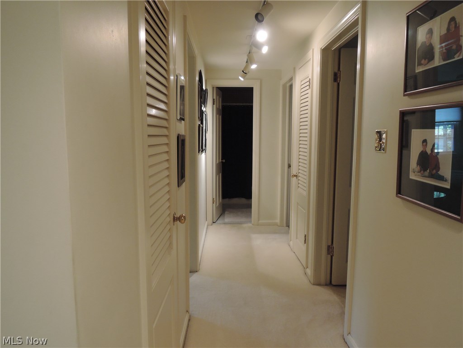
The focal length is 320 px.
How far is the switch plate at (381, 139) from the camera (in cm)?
167.0
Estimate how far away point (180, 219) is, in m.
1.635
